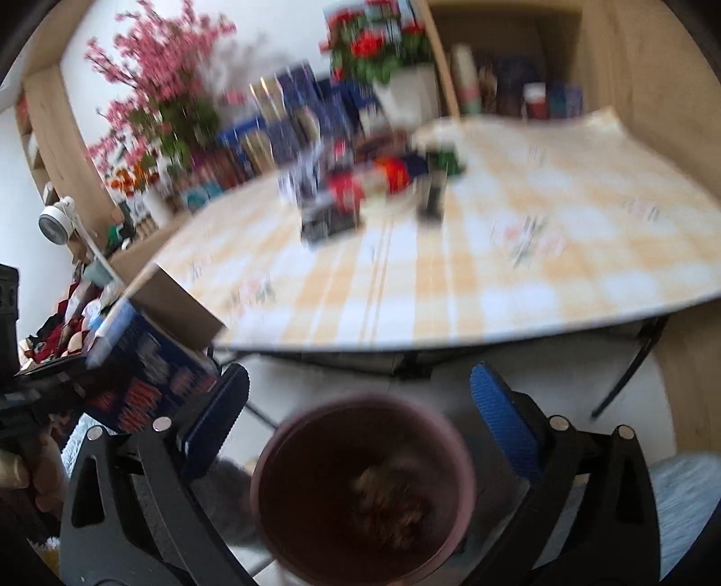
Operator: Is point (323,484) at a shallower depth than point (448,387)? Yes or no?
Robot: Yes.
Operator: Tell me how far into the scene point (536,194) sits, measured from the camera. Roughly is fine.
Robot: 10 in.
Operator: What's the depth to point (396,266)? Roughly is fine.
Robot: 10 in.
Operator: point (182,264) further than 8.1 in from cam
Yes or no?
Robot: Yes.
Operator: What is the direct line distance between point (373,420) and point (323,484)? Roughly is fine.
Robot: 7 in.
Operator: Tell me how far it is between point (182,264) and point (448,387). Roughly is fine.
Robot: 25 in.
Operator: I want to know how far point (373,420) is from the camera. Roughly is fine.
Robot: 14 in.
Operator: Tell me the distance between point (536,194) and point (396,266). Roughly is fine.
Robot: 8 in.
